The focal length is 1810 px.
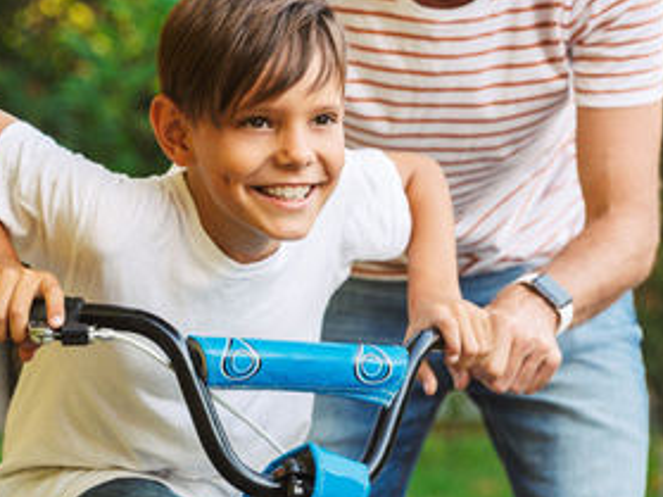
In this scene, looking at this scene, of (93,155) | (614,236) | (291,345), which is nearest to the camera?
(291,345)

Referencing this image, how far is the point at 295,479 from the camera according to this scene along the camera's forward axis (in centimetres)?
230

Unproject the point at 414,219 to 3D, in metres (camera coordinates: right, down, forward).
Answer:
(0.13, -0.05, 2.88)

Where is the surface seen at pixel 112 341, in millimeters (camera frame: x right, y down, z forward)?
(-307, 130, 2540)

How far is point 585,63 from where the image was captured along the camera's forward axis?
3.14m

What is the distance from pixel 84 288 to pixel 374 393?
479 mm

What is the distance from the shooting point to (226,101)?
245 centimetres

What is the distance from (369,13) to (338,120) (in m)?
0.72

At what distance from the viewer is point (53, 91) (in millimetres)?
14458

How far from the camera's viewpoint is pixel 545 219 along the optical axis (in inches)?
135

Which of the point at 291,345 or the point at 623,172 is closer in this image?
the point at 291,345

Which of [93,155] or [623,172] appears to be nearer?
[623,172]

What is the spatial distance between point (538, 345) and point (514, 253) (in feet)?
2.46

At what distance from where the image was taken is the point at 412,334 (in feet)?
8.43

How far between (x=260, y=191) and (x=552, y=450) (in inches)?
38.9

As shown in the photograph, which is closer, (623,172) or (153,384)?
(153,384)

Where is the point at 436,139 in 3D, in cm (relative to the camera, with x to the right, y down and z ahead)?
(19, -20, 325)

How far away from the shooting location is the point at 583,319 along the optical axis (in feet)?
9.37

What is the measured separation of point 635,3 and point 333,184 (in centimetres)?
86

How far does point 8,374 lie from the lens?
23.0 meters

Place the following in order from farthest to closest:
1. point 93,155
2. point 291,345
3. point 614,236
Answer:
point 93,155, point 614,236, point 291,345

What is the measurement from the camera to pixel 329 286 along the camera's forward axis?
279 centimetres

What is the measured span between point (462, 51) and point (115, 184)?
0.84 meters
